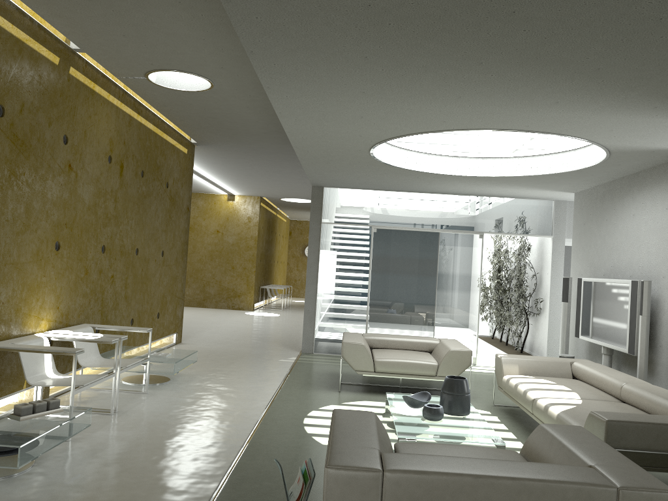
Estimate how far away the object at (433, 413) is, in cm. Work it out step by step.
Edge pixels: (422, 412), (443, 412)
True span ≈ 17.8 cm
Apparent span = 443 - 422 = 21 px
Focal length ≈ 580 px
Distance from the camera = focal length * true span / apparent span = 580 * 17.8 / 21 = 491.6 cm
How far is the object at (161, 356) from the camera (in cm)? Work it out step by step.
Edge pixels: (151, 355), (170, 355)
True span ≈ 21.6 cm
Apparent span = 170 - 151 = 19 px
Distance from the camera = focal length * true span / apparent span = 580 * 21.6 / 19 = 659.4 cm
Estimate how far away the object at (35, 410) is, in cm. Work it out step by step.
Edge pixels: (9, 417), (68, 407)
True span ≈ 40.5 cm
Apparent span = sqrt((68 - 9)^2 + (417 - 407)^2) = 60 px
Distance from the camera = focal length * true span / apparent span = 580 * 40.5 / 60 = 391.5 cm
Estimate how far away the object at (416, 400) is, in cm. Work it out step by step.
Edge pixels: (405, 402), (431, 396)
True span ≈ 23.9 cm
Apparent span = sqrt((431 - 405)^2 + (402 - 396)^2) = 27 px
Distance from the camera = focal length * true span / apparent span = 580 * 23.9 / 27 = 513.4 cm
